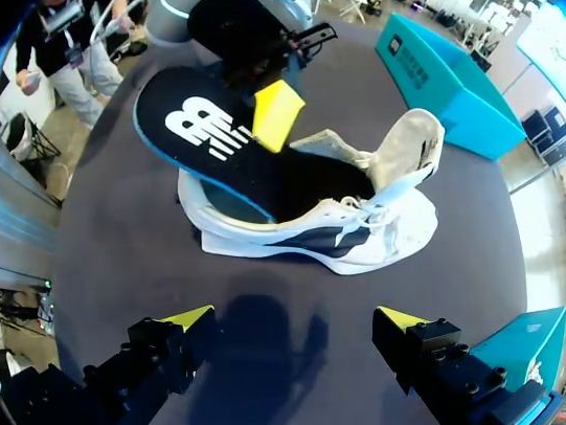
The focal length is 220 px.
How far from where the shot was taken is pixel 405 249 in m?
0.215

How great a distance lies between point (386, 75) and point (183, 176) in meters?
0.514

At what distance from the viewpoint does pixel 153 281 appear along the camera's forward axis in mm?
218

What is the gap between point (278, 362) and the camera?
0.200m

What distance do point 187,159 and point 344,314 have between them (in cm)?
22.5

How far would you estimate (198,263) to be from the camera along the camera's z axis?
0.231 metres

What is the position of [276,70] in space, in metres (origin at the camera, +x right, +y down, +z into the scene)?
(-0.006, -0.098, 0.130)

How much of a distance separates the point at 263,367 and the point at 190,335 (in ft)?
0.553

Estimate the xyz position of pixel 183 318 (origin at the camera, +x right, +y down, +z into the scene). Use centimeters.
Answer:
(-4.6, 4.6, 8.4)

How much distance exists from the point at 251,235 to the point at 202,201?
0.046m

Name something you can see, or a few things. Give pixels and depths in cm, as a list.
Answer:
- shoe [365, 240]: 20.1 cm
- black insole [209, 130]: 10.1 cm

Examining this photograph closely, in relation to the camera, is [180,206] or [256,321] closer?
[256,321]

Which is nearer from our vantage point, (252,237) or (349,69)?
(252,237)

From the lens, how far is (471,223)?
0.961ft

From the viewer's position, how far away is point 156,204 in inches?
9.87

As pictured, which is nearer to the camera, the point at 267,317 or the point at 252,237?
the point at 252,237

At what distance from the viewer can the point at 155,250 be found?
231mm

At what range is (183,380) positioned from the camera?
61 mm
